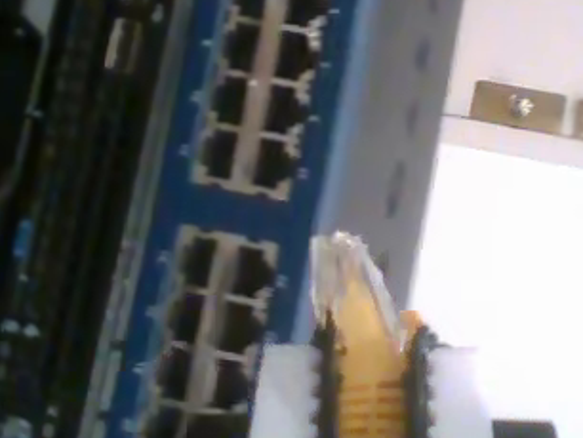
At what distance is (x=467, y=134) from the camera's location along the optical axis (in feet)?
10.693

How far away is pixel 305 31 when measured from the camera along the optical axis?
29.3cm

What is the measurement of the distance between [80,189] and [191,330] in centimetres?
4.5

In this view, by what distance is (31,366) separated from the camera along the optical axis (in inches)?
11.57

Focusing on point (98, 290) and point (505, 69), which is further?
point (505, 69)

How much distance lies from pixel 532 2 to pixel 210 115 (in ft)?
10.288

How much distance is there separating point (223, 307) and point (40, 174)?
0.056 meters

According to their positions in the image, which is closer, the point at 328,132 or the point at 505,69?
the point at 328,132

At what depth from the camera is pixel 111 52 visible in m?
0.292

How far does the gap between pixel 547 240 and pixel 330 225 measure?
2.907 meters

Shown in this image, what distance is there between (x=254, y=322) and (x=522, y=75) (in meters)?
3.067

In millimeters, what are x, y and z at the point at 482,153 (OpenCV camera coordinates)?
(536, -183, 3224)

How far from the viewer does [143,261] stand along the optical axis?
0.981 ft

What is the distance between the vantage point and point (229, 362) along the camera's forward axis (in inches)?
11.60

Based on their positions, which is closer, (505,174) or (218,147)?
(218,147)

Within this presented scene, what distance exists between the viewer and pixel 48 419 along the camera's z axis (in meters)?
0.293

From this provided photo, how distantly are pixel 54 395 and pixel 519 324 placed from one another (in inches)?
114.34

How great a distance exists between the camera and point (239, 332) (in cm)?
29.6

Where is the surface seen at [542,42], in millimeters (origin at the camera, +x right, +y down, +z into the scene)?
(717, -503, 3260)

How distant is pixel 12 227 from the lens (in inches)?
11.51

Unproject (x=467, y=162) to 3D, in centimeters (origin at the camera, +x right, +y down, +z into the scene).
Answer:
(49.3, -15.6, 322.7)
